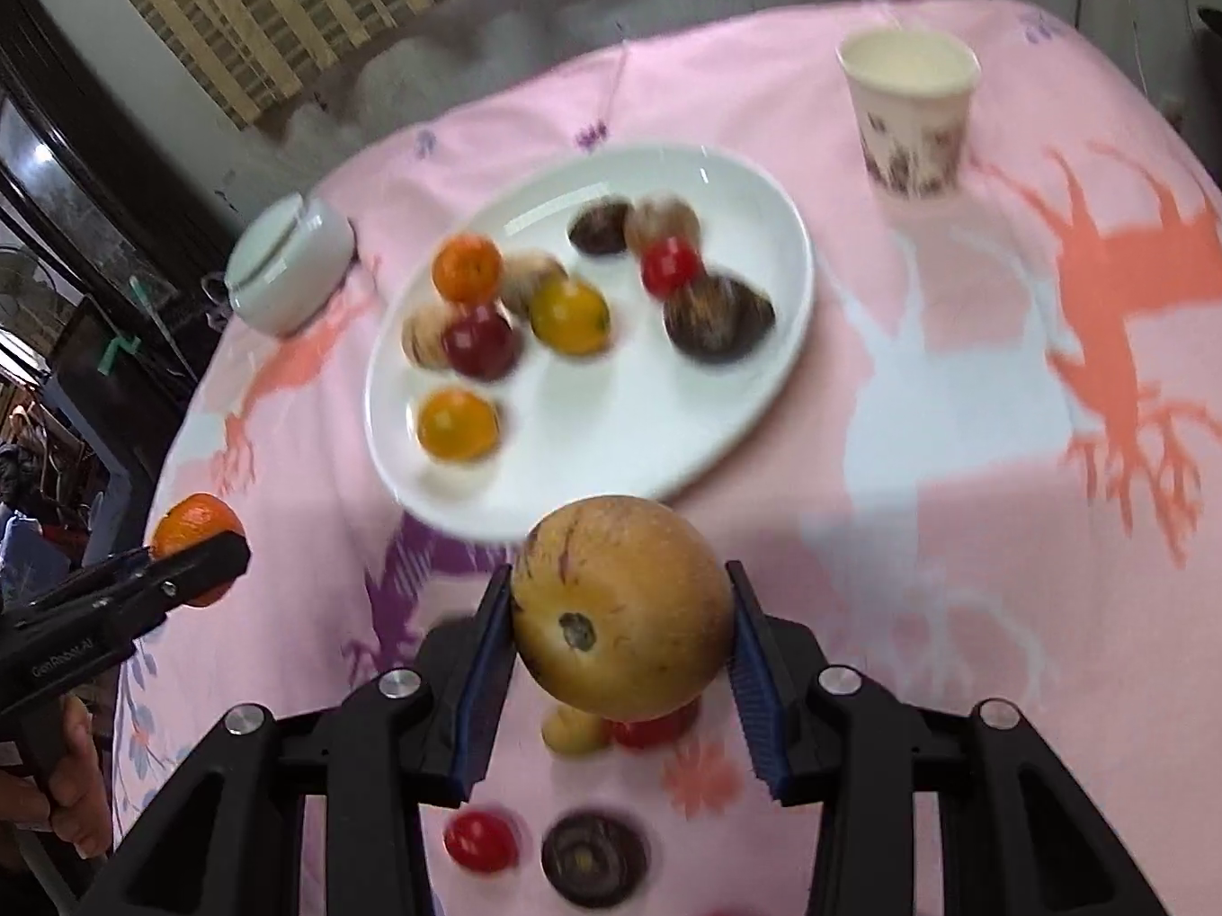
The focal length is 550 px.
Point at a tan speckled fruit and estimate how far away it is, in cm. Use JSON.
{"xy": [621, 607], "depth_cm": 9.2}
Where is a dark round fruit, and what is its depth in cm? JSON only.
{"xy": [594, 858], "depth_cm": 16.1}
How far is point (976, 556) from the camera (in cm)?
17.3
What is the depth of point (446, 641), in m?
0.091
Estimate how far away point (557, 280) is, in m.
0.270
